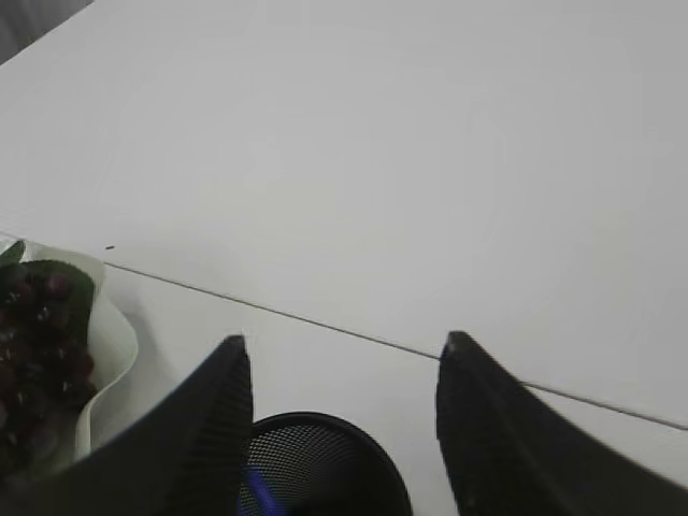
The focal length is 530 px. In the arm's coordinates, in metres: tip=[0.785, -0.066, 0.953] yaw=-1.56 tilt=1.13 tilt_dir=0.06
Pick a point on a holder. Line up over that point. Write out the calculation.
Holder: at (323, 467)
Where the gripper would land: (363, 471)
Gap right in the image ≈ -0.016 m
Gap up in the image ≈ 0.006 m
Image right, in the arm's axes = (cos(yaw), sin(yaw)) = (cos(-1.56), sin(-1.56)) = (0.011, -1.000)
Image up, in the arm's axes = (-sin(yaw), cos(yaw)) = (1.000, 0.011)
Move = gap right × image right + gap up × image up = -0.016 × (0.011, -1.000) + 0.006 × (1.000, 0.011) = (0.006, 0.016) m
Target = tip + move = (0.785, -0.066) + (0.006, 0.016) = (0.791, -0.050) m
Length of the move = √(0.006² + 0.016²) = 0.017 m
Lined up before moving (within 0.02 m)? 0.017 < 0.02, so yes
